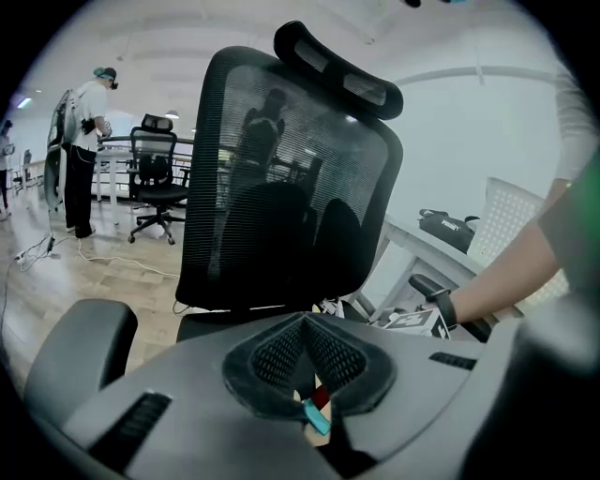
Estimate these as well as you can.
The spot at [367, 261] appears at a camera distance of 39.3 centimeters.
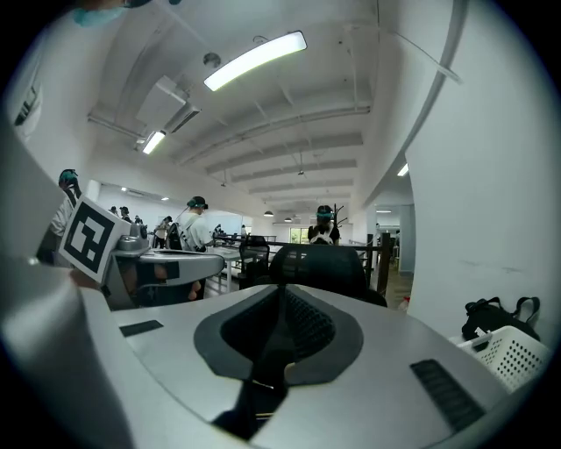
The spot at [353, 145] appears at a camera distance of 273.0 centimeters.
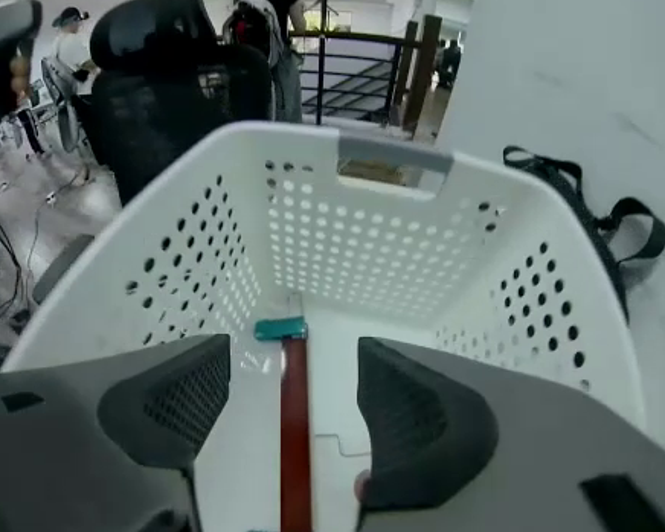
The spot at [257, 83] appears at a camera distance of 30.9 centimeters.
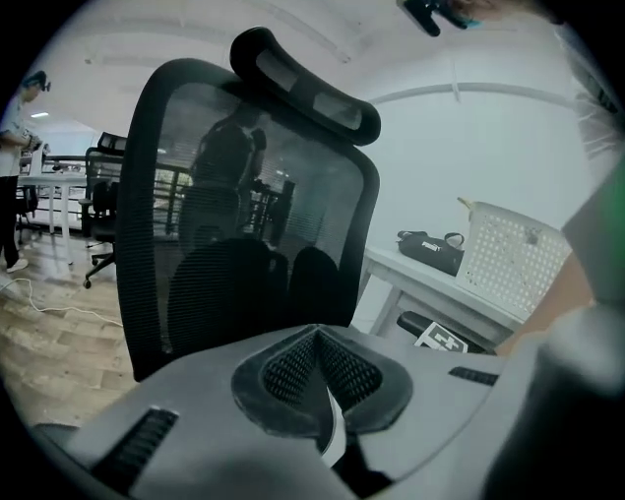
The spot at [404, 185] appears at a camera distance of 87.2 centimeters.
